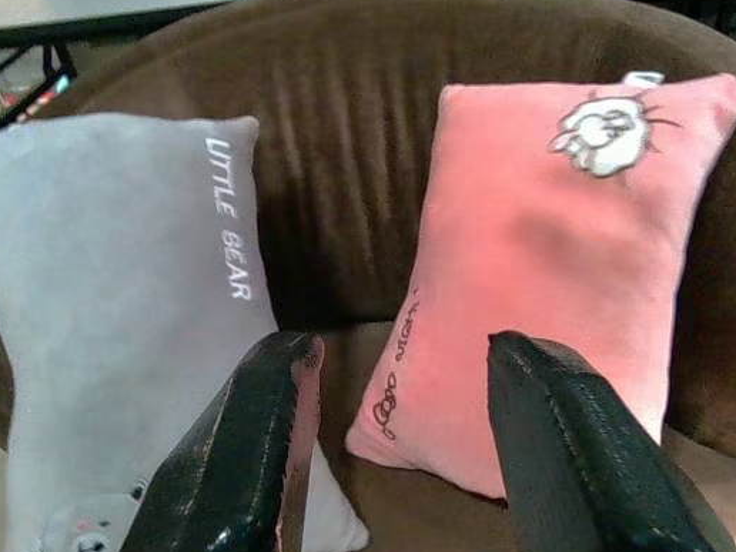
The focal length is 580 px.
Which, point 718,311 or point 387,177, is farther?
point 387,177

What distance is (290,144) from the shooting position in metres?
0.630

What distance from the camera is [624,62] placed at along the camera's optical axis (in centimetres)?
57.4

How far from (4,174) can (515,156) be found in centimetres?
40.9

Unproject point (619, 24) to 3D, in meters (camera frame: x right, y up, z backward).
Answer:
(0.246, 0.245, -0.582)

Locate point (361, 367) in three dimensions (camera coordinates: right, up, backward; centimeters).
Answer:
(-0.7, -10.4, -65.6)

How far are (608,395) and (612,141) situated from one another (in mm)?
445

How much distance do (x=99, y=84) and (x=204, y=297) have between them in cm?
30.2

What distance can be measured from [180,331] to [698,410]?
46.9cm

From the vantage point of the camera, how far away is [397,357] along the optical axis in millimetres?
528

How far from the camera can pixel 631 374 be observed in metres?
0.450

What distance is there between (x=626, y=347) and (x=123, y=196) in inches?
15.94

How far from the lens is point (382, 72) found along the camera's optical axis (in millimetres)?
625

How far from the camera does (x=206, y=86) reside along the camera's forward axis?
614mm

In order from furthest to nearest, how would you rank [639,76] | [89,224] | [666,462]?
[639,76]
[89,224]
[666,462]

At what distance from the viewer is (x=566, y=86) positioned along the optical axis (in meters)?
0.509

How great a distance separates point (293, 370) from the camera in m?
0.078

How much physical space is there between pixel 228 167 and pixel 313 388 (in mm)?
450

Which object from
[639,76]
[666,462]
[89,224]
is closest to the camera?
[666,462]

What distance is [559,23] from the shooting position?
0.594 meters

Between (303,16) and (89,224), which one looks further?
(303,16)

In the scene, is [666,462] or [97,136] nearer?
[666,462]

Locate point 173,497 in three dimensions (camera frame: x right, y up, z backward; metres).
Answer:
(-0.021, -0.024, -0.061)
